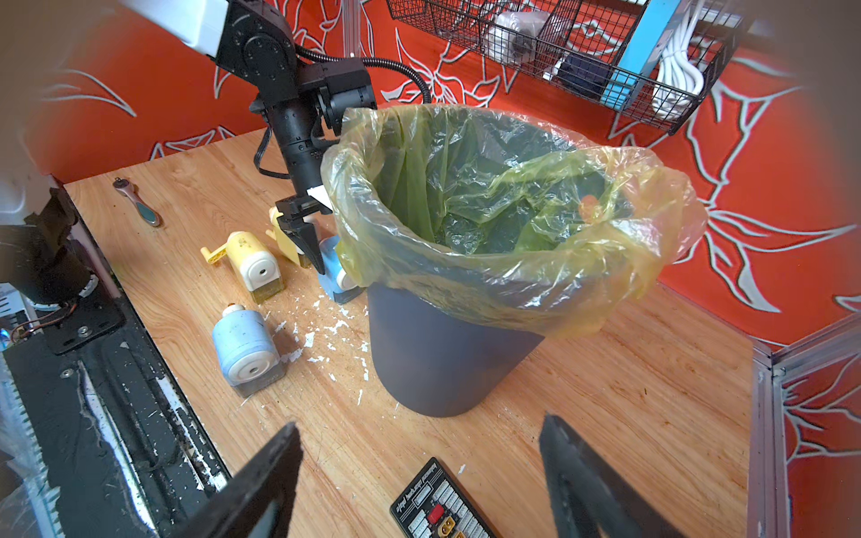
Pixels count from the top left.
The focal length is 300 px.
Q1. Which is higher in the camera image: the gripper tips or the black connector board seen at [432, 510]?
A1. The gripper tips.

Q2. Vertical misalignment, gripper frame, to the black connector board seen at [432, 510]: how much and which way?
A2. 10.7 inches down.

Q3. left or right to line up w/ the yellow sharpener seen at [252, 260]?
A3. Left.

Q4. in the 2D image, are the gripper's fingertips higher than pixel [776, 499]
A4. Yes.

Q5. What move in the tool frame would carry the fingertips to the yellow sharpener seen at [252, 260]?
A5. 9.1 inches left, 3.6 inches down, 11.8 inches forward.

